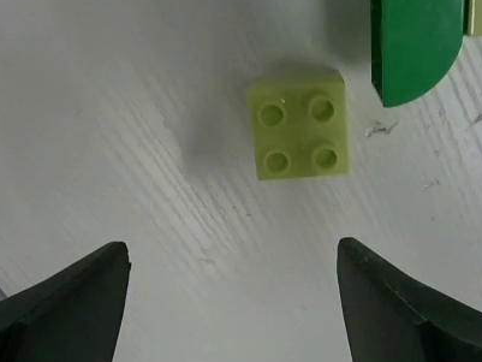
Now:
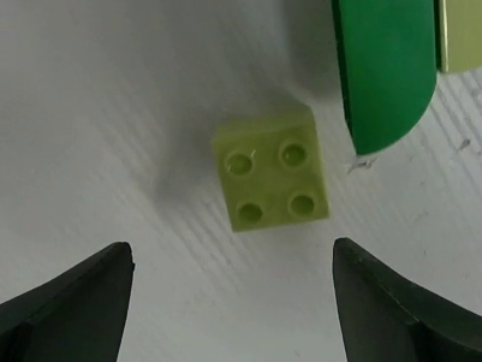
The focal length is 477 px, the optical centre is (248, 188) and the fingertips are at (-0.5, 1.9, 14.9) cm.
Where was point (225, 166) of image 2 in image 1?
[257, 117]
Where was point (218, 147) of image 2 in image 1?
[252, 98]
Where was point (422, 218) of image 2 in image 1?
[433, 186]
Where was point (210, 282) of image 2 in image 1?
[231, 233]
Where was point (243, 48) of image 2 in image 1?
[281, 10]
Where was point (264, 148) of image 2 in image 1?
[295, 101]
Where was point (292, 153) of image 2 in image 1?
[321, 108]
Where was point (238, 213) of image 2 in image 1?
[266, 161]
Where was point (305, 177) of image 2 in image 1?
[331, 132]
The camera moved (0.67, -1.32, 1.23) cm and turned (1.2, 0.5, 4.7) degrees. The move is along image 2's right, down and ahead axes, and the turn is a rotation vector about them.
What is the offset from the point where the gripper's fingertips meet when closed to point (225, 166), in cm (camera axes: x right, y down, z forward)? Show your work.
In image 1: (257, 117)
Lens distortion: small
Corrected for the turn = (257, 117) rotated by (-1.2, -0.5, -4.7) degrees = (247, 127)
Parallax in y = 127 - 166 = -39 px
Pixels from centre = 127 - 188 = -61 px
Depth = (focal length * move down - pixels from centre * move ahead) / parallax = (477 * (-1.32) - (-61) * 1.23) / (-39) = (-629.64 - (-75.03)) / (-39) = -554.61 / (-39) = 14.2 cm
Right of the camera = (x - centre x) * depth / focal length = (225 - 248) * 14.2 / 477 = -0.7 cm
Down from the camera = (y - centre y) * depth / focal length = (166 - 188) * 14.2 / 477 = -0.7 cm
Offset = (right, down, depth) - fingertips = (-0.7, -0.7, 14.2) - (-0.5, 1.9, 14.9) = (-0.2, -2.6, -0.7) cm
Between the fingers? no
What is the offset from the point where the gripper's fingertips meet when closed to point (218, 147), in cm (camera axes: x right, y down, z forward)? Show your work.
In image 1: (252, 98)
Lens distortion: small
Corrected for the turn = (252, 98) rotated by (-1.2, -0.5, -4.7) degrees = (241, 108)
Parallax in y = 108 - 147 = -39 px
Pixels from centre = 108 - 188 = -80 px
Depth = (focal length * move down - pixels from centre * move ahead) / parallax = (477 * (-1.32) - (-80) * 1.23) / (-39) = (-629.64 - (-98.4)) / (-39) = -531.24 / (-39) = 13.6 cm
Right of the camera = (x - centre x) * depth / focal length = (218 - 248) * 13.6 / 477 = -0.9 cm
Down from the camera = (y - centre y) * depth / focal length = (147 - 188) * 13.6 / 477 = -1.2 cm
Offset = (right, down, depth) - fingertips = (-0.9, -1.2, 13.6) - (-0.5, 1.9, 14.9) = (-0.4, -3.1, -1.3) cm
Between the fingers? no
